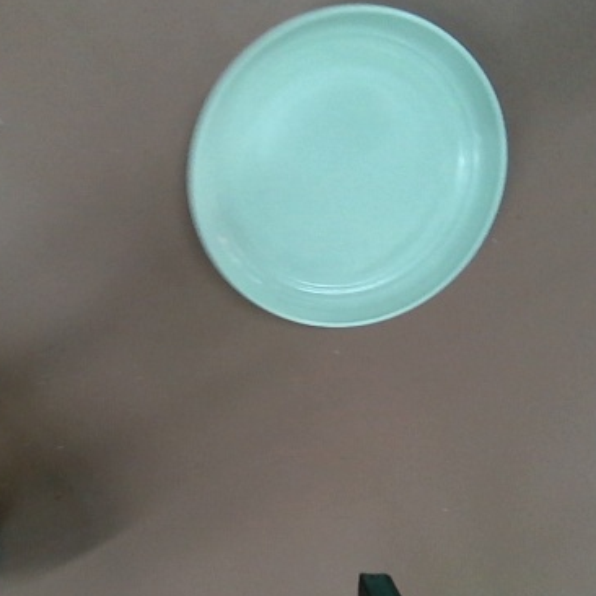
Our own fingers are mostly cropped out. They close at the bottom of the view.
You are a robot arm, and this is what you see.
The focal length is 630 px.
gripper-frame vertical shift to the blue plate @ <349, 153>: up 16.9 centimetres
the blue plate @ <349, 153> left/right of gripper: right
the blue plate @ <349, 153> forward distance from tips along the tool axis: 26.3 centimetres
